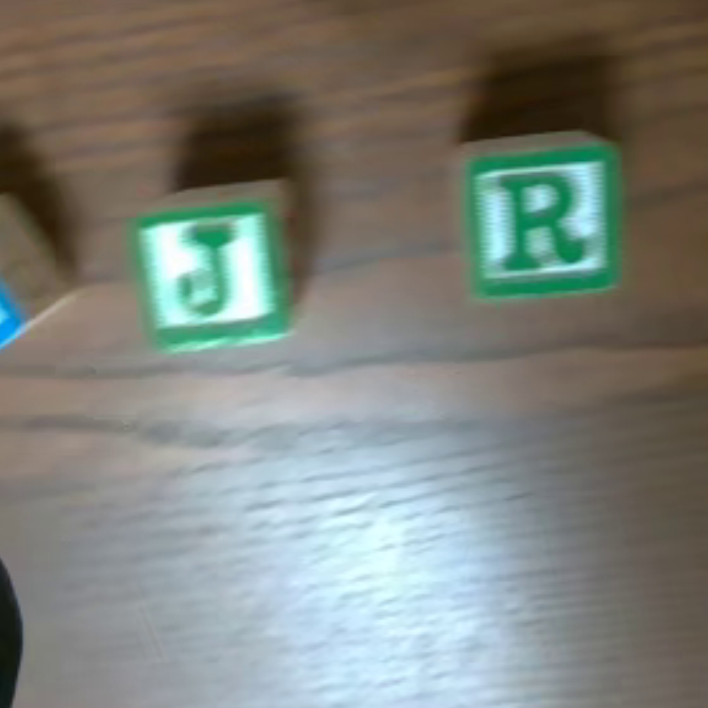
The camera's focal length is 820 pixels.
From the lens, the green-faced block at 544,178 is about 16.2 centimetres away.
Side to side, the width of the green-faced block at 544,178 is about 3.1 centimetres.
